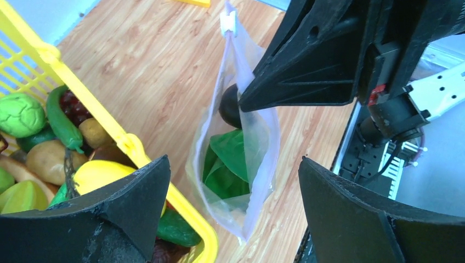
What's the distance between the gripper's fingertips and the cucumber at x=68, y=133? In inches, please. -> 13.2 in away.
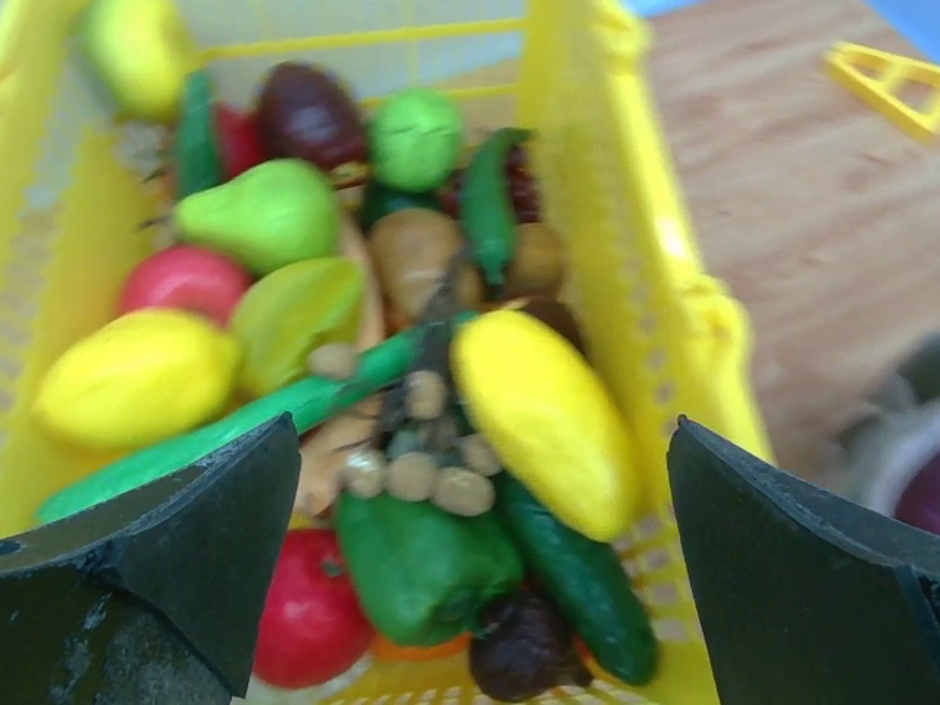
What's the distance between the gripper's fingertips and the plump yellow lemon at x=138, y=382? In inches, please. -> 8.4 in away.
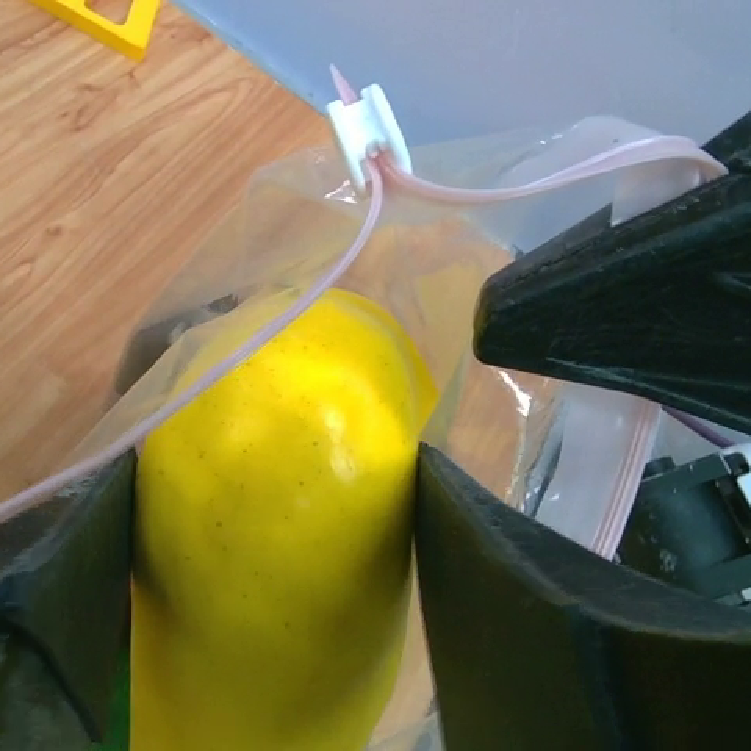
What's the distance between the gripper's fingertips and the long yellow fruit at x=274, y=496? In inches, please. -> 1.2 in away.
